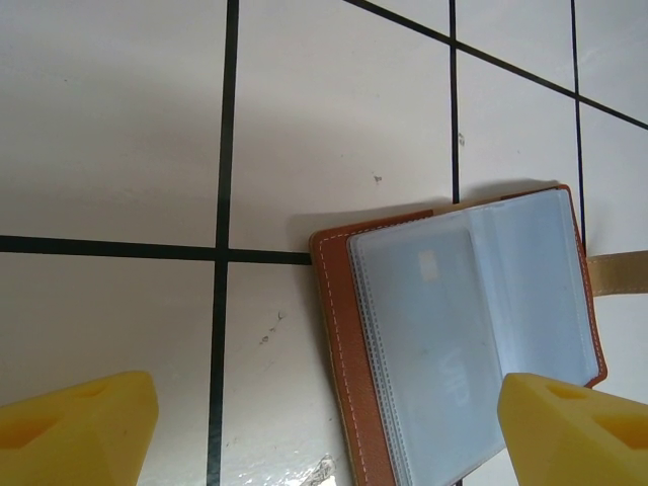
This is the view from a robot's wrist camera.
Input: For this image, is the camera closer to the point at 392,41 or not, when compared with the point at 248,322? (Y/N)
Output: N
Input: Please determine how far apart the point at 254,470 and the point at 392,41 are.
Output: ~16.2 cm
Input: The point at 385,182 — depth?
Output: ~15.2 cm
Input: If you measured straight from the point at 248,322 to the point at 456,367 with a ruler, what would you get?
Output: ~8.0 cm
